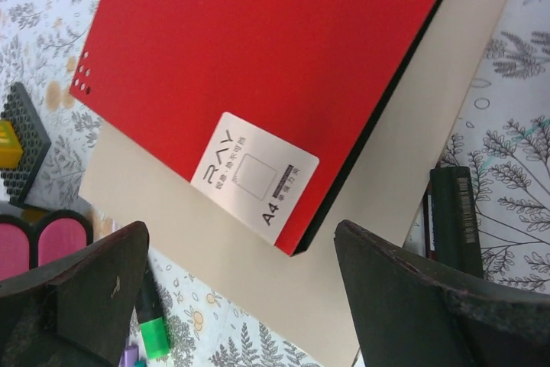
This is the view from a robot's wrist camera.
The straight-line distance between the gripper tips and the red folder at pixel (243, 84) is 118 mm.
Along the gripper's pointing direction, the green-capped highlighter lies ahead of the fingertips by 27 mm.
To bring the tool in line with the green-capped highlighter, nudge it left.
